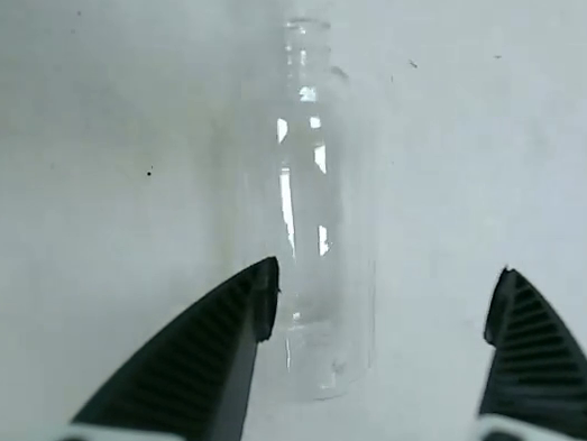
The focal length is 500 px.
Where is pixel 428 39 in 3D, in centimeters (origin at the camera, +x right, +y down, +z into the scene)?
(4.4, -5.9, 16.3)

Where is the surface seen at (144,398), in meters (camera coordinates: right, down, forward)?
(-0.026, 0.031, 0.089)

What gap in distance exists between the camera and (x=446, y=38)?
0.163m

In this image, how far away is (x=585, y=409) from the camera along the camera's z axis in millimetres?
81

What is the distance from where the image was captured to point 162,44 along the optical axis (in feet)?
0.535

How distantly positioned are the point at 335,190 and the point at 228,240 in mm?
42

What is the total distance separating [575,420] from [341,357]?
122 millimetres

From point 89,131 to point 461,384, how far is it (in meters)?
0.167

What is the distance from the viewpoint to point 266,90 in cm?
16.7

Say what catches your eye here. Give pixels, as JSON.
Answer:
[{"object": "uncapped clear bottle", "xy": [320, 212]}]

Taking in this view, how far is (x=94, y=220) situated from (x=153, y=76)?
54 mm

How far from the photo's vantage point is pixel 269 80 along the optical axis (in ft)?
0.545

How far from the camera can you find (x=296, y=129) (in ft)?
0.560

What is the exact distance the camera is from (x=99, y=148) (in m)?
0.173

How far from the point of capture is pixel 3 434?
0.675 ft
